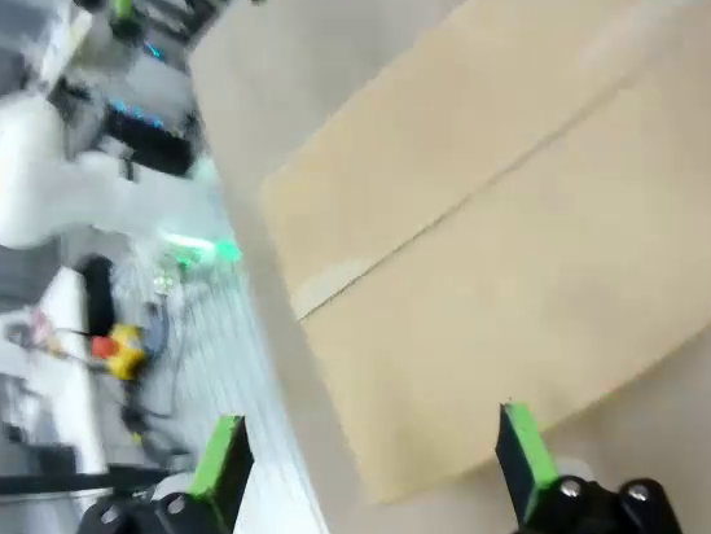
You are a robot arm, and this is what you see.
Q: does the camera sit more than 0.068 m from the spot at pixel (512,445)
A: Yep.
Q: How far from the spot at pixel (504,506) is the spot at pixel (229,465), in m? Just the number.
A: 0.262
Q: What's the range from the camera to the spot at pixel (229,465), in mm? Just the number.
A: 113
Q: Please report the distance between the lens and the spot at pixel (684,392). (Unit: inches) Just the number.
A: 9.2
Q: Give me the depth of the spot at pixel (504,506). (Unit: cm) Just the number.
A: 29.8
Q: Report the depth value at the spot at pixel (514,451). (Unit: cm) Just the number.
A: 11.7
